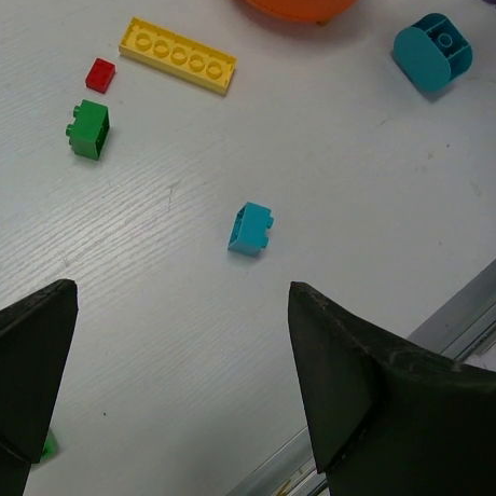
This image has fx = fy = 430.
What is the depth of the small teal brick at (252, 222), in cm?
32.2
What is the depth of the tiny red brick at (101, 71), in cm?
36.1
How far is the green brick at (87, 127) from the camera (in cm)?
32.1
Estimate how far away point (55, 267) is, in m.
0.31
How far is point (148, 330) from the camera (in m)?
0.31
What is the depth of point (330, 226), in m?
0.35
